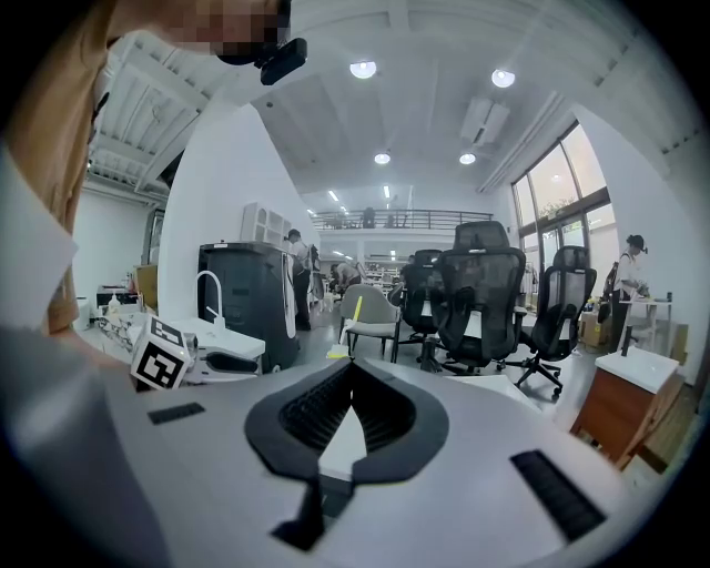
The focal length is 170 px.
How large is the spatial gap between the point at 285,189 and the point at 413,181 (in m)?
4.344

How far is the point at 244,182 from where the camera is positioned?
2.060m

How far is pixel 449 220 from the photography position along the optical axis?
506.3cm

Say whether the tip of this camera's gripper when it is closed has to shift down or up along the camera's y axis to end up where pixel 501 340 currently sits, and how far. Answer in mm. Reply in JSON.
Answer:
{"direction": "down", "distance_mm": 297}

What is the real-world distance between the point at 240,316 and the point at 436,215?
19.717ft

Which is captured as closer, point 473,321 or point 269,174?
point 473,321

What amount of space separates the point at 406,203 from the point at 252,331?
629.9 centimetres

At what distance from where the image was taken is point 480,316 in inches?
32.57

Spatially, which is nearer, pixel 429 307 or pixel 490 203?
pixel 429 307

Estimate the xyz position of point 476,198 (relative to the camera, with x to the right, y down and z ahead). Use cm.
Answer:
(424.3, -285.5, 479.1)

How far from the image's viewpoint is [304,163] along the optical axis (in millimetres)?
5433

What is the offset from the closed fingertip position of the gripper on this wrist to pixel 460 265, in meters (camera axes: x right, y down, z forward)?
(0.655, -0.137, 0.824)

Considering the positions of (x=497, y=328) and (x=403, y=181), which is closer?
(x=497, y=328)

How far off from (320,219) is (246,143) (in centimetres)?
401.7

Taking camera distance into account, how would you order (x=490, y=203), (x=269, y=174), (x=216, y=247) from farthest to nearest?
1. (x=490, y=203)
2. (x=269, y=174)
3. (x=216, y=247)

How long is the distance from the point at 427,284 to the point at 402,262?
13.843 ft

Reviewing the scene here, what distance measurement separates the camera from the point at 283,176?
293.6 cm

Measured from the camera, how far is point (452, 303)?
40.67 inches

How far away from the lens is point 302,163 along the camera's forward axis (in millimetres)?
5438

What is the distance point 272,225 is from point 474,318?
2909 mm

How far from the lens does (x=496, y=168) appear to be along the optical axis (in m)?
3.637

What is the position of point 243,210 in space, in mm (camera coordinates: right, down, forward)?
(-1686, -1044, 2151)

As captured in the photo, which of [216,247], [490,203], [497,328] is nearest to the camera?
[497,328]

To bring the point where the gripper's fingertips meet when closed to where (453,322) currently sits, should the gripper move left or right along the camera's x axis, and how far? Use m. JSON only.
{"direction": "right", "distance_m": 0.663}

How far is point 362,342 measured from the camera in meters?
2.084

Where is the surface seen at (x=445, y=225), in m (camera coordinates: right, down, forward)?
(3.029, -1.808, 5.113)

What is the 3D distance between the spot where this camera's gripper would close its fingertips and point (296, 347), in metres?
1.610
